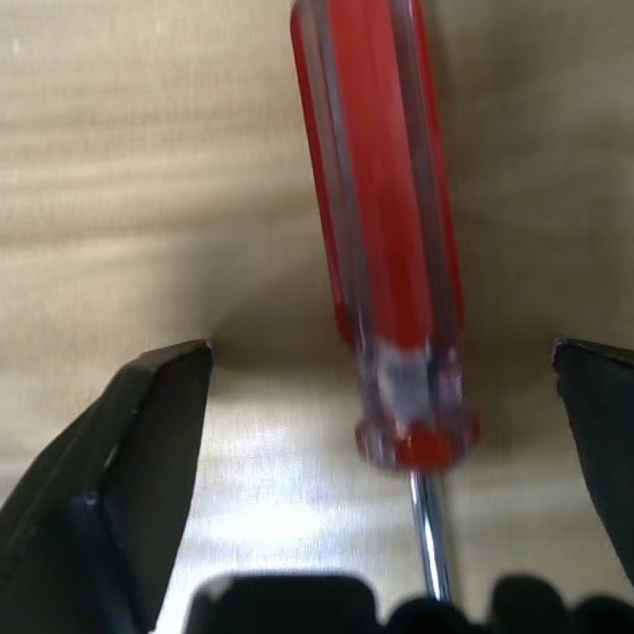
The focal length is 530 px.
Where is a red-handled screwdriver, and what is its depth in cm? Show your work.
Pixel: (379, 229)
Opposite edges: (333, 301), (460, 281)
Size in pixels = √((460 − 333)² + (301 − 281)²) = 129 px
Real size ≈ 2.1 cm
Distance = focal length × real size / size in pixels = 530 × 2.1 / 129 = 8.6 cm
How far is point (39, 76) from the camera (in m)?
0.103
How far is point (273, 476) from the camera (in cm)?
10.8
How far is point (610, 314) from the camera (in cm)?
10.2
